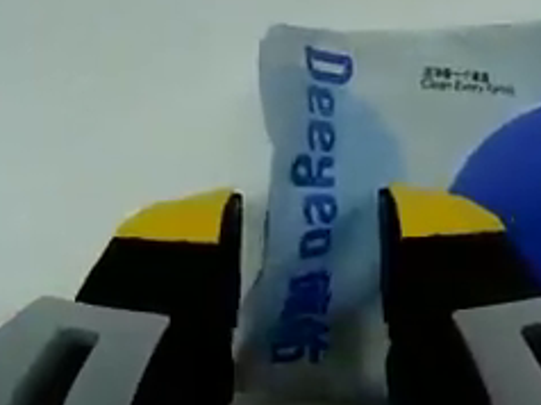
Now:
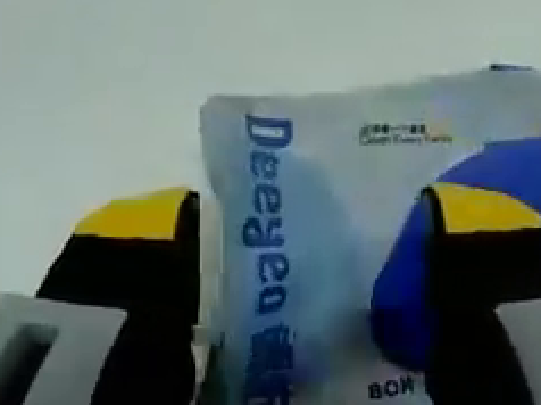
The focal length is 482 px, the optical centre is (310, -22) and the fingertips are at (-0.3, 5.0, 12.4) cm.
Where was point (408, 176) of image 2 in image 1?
[464, 125]
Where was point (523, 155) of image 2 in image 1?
out of view
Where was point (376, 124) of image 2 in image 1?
[438, 67]
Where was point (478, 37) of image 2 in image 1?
out of view
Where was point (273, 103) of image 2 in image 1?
[335, 37]
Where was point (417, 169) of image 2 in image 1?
[474, 119]
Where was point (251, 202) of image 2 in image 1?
[304, 139]
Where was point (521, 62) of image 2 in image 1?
out of view
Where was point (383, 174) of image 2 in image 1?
[441, 119]
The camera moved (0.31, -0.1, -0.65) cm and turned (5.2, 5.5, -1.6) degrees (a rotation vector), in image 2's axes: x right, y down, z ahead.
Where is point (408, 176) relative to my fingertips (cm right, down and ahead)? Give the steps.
Match in image 1: (464, 125)
Lens distortion: too large to triangulate
Depth ≈ 13.4 cm
Right of the camera ≈ 2.9 cm
Down from the camera ≈ 5.9 cm
From the fingertips = (right, down, depth) - fingertips = (2.9, 5.9, 13.4) - (-0.3, 5.0, 12.4) = (3.2, 0.9, 1.0) cm
If I closed now, would that point be between the fingertips? maybe
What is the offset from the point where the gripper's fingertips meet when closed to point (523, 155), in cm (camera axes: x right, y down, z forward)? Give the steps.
Match in image 1: out of view, so can't triangulate
Depth ≈ 13.9 cm
Right of the camera ≈ 7.0 cm
Down from the camera ≈ 5.8 cm
From the fingertips = (right, down, depth) - fingertips = (7.0, 5.8, 13.9) - (-0.3, 5.0, 12.4) = (7.3, 0.8, 1.5) cm
If I closed now, would that point be between the fingertips? no
